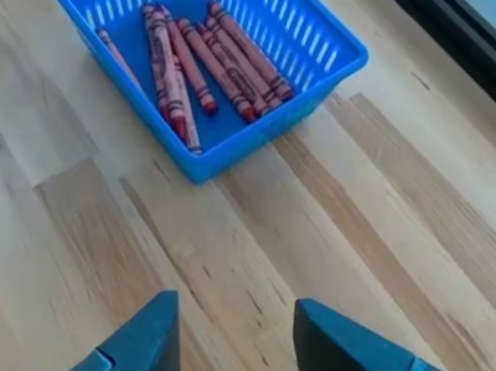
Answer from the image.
For a straight-on approach to the crayon at (261, 63), shift the end effector 2.4 cm to the right and 5.0 cm up.
Moving straight along its axis, the tool tip reaches the level of the crayon at (261, 63) after 21.7 cm.
Aligning the fingers with the blue basket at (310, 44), as seen in the wrist camera, takes a vertical move of 6.1 cm up.
The fingertips would draw level with the blue basket after a forward move of 19.6 cm.
Seen from the wrist camera, the blue basket is offset from the fingertips by 4.9 cm to the right.
